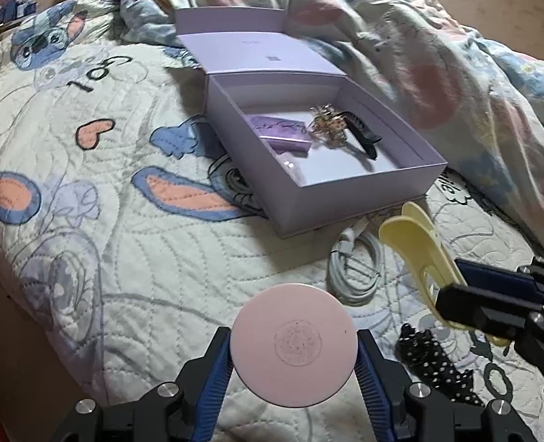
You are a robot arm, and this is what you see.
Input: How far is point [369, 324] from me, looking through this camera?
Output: ~208 millimeters
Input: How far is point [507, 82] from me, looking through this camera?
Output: ~392 millimeters
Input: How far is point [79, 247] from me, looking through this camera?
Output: ~188 millimeters
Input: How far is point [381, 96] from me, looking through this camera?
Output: ~448 millimeters
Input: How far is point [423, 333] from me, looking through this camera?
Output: ~194 millimeters
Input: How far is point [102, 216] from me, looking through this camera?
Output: ~215 millimeters
